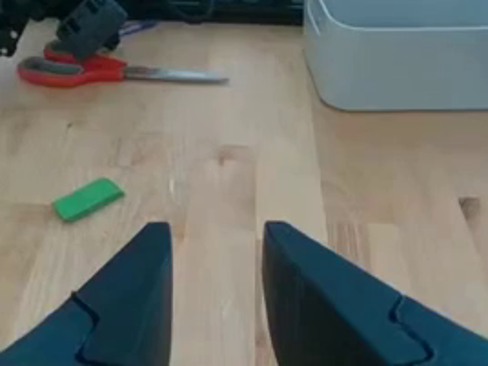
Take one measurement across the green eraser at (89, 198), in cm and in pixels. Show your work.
True size: about 4.6 cm
Opposite edges: (59, 214), (116, 185)
Apparent size = sqrt((116 - 59)^2 + (214 - 185)^2) = 64 px
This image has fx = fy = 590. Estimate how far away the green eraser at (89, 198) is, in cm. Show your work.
Depth = focal length * true size / apparent size = 590 * 4.6 / 64 = 42.4 cm
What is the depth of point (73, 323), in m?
0.068
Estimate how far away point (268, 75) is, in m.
0.545
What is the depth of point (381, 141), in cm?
46.7
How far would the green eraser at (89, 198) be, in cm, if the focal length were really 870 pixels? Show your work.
Depth = focal length * true size / apparent size = 870 * 4.6 / 64 = 62.5 cm
